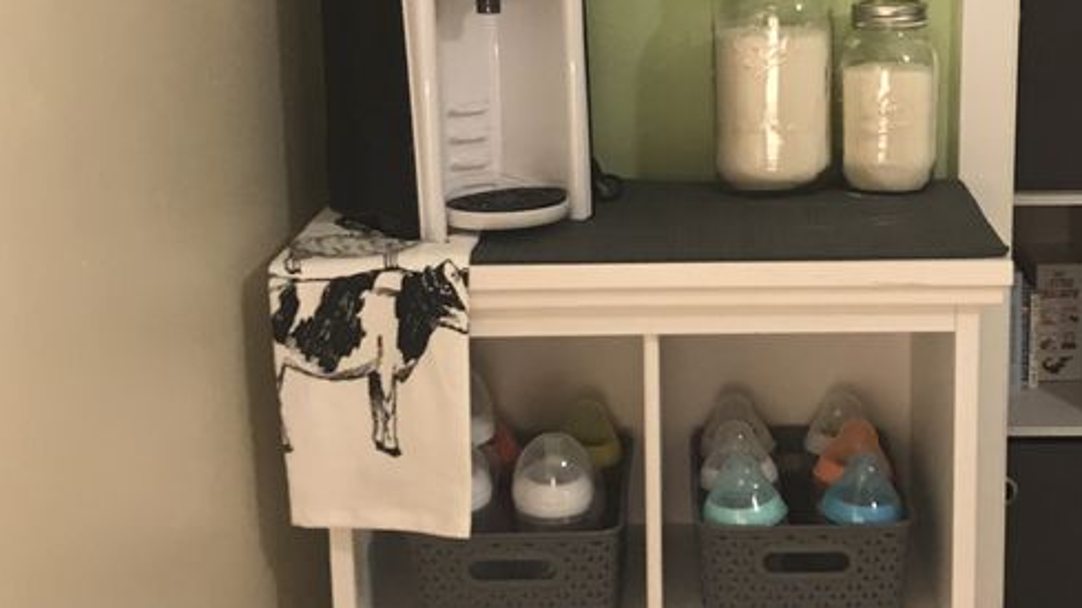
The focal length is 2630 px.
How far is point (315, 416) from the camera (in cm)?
203.9
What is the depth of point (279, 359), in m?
2.03
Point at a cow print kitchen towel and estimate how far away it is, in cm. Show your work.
Pixel: (372, 379)
Edge pixels: (352, 222), (390, 529)
Size in pixels = √((390 - 352)² + (529 - 222)²) = 309 px
True size ≈ 24.0 cm
Distance = focal length · true size / size in pixels = 2630 · 24.0 / 309 = 204.3 cm
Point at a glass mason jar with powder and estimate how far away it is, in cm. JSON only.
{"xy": [773, 65], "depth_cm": 219.0}
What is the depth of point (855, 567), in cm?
212.8
